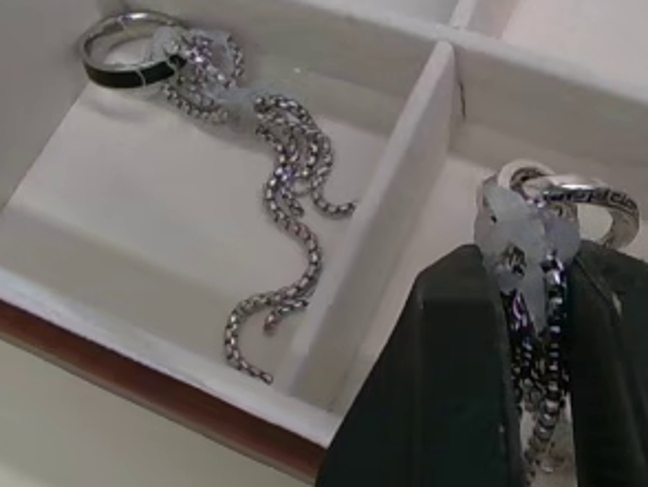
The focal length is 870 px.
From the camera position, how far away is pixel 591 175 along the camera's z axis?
16.2cm

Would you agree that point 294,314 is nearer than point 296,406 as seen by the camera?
No

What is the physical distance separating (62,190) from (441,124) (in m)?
0.08

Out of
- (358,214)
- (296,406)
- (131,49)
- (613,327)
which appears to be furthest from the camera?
(131,49)

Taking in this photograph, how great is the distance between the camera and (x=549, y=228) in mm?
92

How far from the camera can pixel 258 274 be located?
0.575ft

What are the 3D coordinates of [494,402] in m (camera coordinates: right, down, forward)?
(0.013, 0.012, 0.068)

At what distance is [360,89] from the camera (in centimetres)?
17.8

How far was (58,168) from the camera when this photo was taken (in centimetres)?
19.2

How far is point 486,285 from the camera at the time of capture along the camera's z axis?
8.2 centimetres

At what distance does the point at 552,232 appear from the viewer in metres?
0.09

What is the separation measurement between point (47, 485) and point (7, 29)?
0.286ft

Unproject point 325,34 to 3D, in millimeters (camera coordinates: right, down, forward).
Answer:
(0, -40, 168)

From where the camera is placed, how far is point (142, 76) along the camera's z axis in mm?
184

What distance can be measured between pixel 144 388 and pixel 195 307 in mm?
56

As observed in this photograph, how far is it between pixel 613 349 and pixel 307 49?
4.60 inches

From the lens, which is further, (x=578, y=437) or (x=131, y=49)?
(x=131, y=49)

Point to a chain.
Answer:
[538,234]
